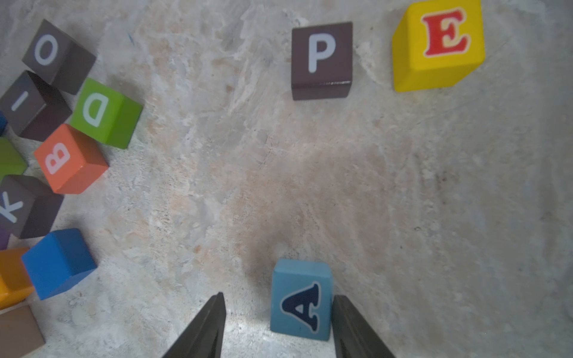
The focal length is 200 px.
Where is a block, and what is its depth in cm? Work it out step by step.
Location: (321, 67)
Edges: (291, 61), (352, 61)
Size in the image = 352 - 291 = 61 px
Real size ≈ 3.0 cm
Depth = focal length * real size / size in the image = 200 * 3.0 / 61 = 9.8 cm
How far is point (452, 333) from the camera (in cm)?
10.2
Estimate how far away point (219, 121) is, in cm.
12.6
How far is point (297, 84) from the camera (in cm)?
10.4
